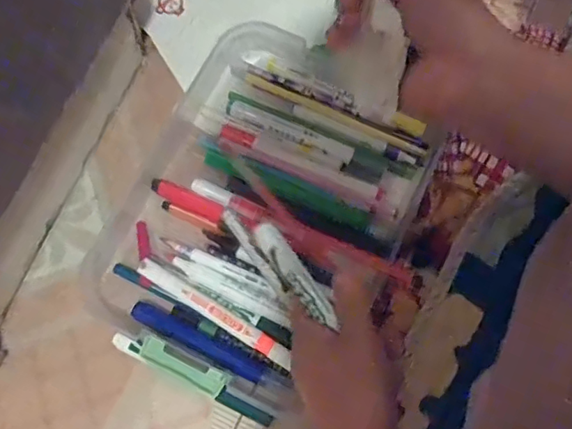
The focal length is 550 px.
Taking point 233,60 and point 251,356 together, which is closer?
point 251,356

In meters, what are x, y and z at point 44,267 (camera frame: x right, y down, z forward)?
(-0.204, 0.044, 0.466)

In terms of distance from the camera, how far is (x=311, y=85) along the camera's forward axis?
48.9 cm

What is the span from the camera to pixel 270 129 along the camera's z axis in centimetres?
48.2

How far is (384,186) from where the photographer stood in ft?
1.524

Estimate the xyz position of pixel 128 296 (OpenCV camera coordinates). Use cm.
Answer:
(-12.9, 6.7, 45.0)

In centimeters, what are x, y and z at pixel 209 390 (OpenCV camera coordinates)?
(-5.7, 13.1, 41.0)

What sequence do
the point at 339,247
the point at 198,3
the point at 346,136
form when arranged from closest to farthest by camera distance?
the point at 339,247 → the point at 346,136 → the point at 198,3

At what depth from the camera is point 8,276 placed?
44.6cm

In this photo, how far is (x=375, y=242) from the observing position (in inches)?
17.35

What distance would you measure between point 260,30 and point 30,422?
37.8cm

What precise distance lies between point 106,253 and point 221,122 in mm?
152

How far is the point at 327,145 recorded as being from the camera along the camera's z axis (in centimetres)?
47.6

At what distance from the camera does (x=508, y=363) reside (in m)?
0.365

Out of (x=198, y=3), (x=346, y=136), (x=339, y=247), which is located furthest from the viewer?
(x=198, y=3)

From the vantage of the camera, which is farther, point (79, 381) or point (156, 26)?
point (156, 26)

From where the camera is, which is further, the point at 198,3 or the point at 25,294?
the point at 198,3

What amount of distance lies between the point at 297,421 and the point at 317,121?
249mm

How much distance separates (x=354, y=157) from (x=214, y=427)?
0.814 ft

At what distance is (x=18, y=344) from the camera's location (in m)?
0.453

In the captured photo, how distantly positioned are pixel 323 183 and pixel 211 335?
155 mm

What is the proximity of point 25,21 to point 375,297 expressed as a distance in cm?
38.3

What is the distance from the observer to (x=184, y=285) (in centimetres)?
42.8
